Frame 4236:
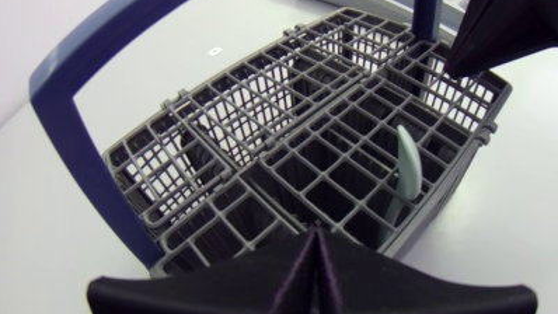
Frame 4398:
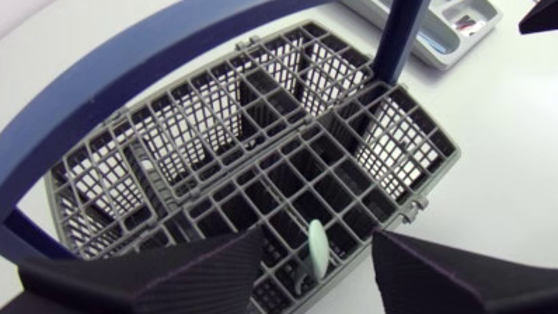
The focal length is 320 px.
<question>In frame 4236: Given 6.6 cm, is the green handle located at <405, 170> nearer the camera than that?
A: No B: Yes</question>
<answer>A</answer>
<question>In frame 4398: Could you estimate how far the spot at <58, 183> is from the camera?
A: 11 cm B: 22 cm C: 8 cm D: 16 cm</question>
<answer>D</answer>
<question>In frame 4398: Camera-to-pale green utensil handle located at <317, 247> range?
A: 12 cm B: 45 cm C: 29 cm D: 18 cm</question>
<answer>A</answer>
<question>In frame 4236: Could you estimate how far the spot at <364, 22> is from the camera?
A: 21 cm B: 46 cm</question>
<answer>A</answer>
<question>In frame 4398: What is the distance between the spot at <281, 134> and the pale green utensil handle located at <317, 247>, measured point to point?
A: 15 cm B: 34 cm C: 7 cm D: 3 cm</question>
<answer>C</answer>
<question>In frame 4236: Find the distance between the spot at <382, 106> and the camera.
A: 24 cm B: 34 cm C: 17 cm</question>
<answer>C</answer>
